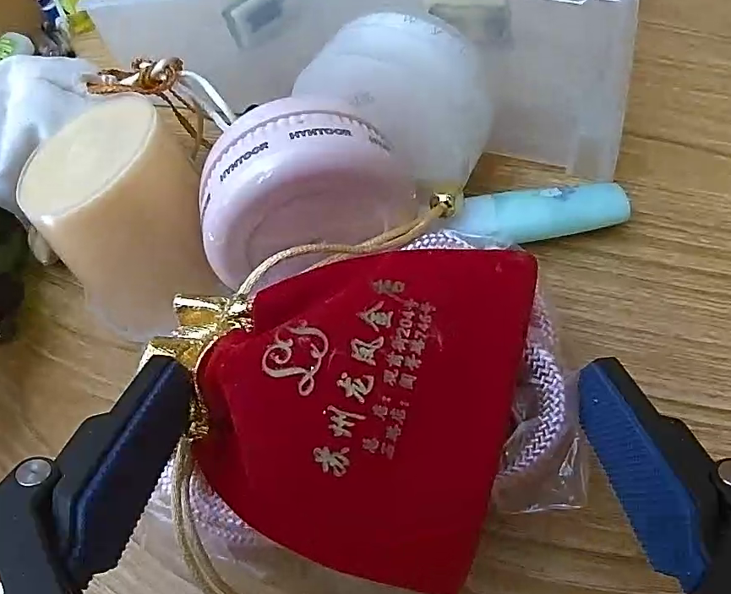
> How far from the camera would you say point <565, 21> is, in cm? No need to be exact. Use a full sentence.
From the lens, point <565, 21> is about 12 cm away.
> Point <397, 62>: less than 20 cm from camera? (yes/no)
yes
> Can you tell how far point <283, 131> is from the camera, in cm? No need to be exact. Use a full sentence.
From the viewpoint of this photo, point <283, 131> is 12 cm away.
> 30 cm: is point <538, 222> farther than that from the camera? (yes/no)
no
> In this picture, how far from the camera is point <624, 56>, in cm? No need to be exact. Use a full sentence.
In camera coordinates, point <624, 56> has a depth of 12 cm.
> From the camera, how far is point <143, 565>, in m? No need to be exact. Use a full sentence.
Point <143, 565> is at a depth of 0.13 m.
